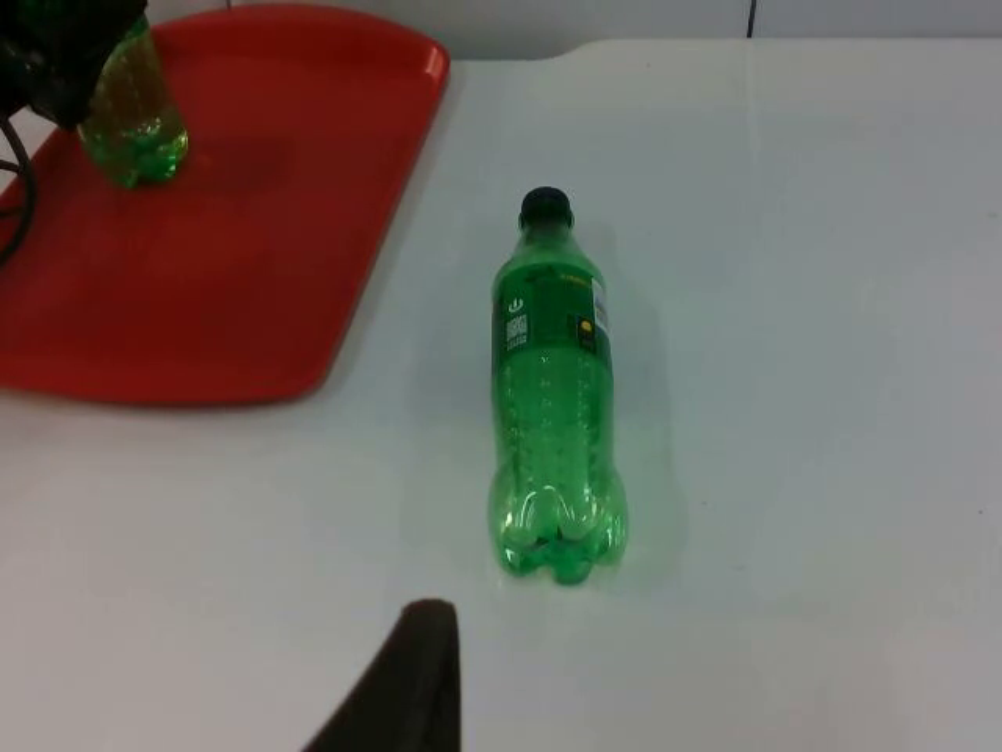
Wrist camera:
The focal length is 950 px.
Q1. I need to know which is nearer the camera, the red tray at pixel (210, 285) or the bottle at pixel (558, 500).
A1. The bottle is in front.

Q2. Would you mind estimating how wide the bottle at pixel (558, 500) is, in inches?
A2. Looks like 2in.

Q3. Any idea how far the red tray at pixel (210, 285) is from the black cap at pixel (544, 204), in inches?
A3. Looks like 8in.

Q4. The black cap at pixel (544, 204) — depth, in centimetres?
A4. Estimated at 55cm.

